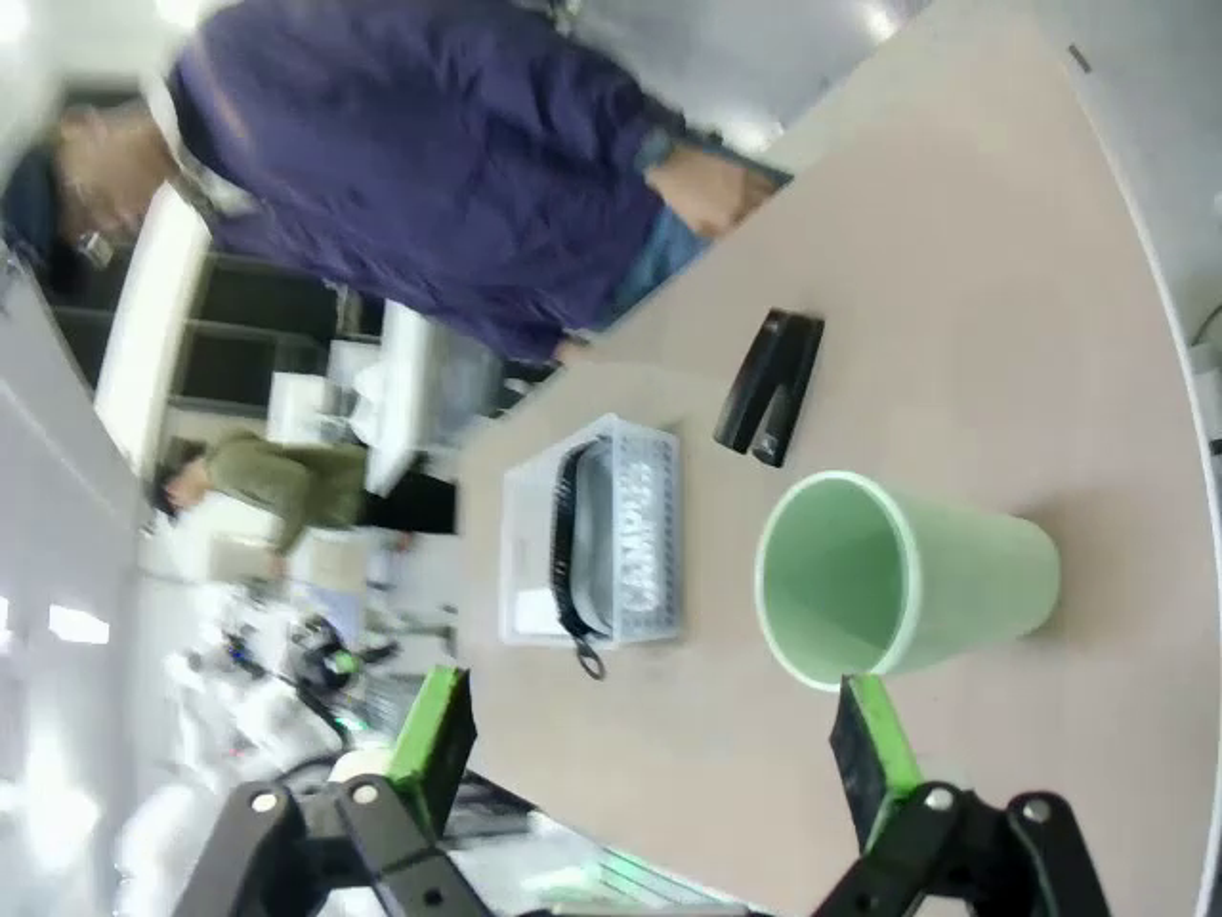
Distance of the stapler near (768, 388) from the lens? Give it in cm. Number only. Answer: 49.7
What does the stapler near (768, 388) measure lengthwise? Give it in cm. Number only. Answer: 11.0
